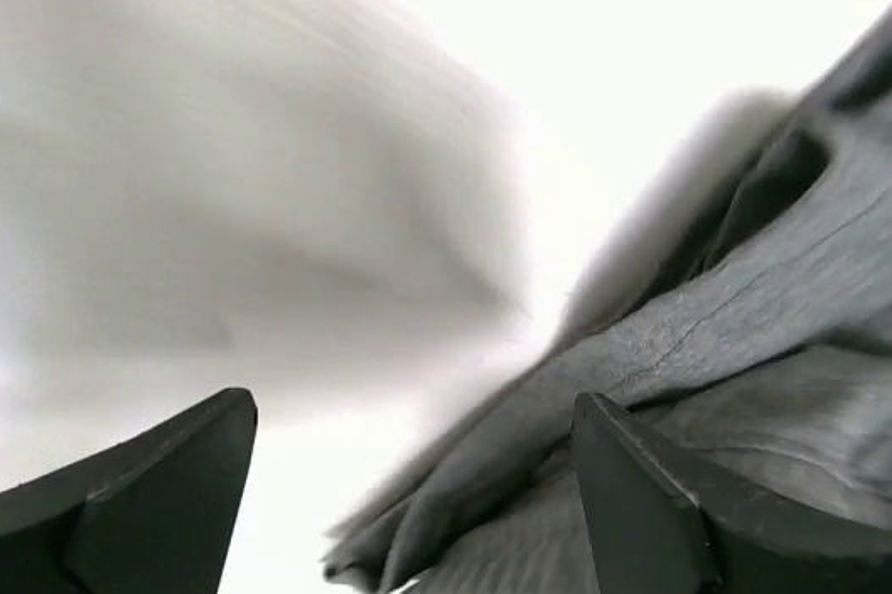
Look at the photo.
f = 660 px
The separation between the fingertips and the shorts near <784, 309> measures 9.0 centimetres.
